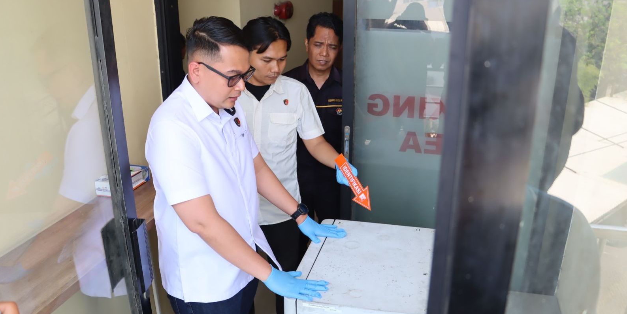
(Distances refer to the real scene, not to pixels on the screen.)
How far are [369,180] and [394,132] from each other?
286mm

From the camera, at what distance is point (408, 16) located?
2013 millimetres

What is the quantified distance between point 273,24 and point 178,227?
99 cm

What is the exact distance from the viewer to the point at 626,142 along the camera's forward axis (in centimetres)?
72

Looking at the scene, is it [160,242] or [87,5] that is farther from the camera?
[160,242]

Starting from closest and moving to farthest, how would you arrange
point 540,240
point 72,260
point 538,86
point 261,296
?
1. point 538,86
2. point 540,240
3. point 72,260
4. point 261,296

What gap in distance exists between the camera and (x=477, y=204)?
447 mm

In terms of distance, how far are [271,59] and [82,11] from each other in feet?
3.03

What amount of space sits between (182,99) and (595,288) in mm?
1070

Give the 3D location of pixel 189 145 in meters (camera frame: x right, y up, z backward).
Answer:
(-0.33, 0.03, -1.21)

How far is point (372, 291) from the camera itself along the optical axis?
3.66ft

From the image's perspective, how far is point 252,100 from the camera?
2.03 meters

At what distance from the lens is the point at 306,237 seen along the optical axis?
231cm

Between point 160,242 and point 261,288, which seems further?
point 261,288

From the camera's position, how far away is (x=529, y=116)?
419 mm

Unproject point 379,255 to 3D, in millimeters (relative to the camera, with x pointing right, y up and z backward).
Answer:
(187, -280, -1298)

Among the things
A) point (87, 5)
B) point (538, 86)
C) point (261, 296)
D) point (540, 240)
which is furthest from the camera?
point (261, 296)

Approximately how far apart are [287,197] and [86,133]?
68cm

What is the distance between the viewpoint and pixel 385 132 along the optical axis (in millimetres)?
2214

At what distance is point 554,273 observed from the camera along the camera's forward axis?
0.74 m

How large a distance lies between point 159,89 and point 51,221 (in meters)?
1.20

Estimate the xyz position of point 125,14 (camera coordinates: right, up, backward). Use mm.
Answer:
(-833, 630, -2026)

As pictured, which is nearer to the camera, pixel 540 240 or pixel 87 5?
pixel 540 240
